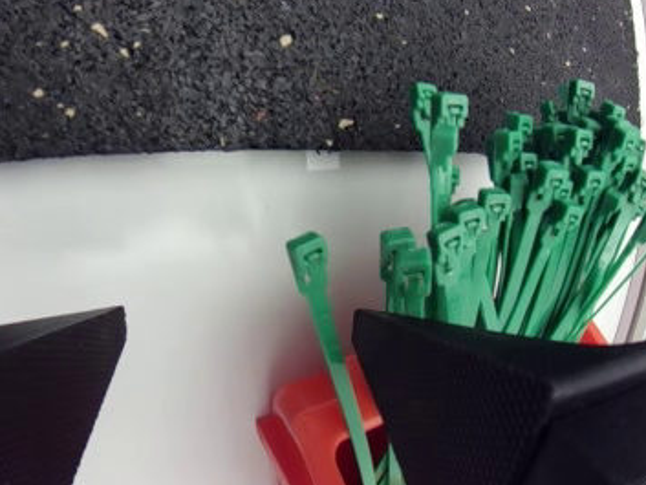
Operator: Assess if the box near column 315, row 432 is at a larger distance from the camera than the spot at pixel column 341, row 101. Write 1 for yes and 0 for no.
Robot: 0
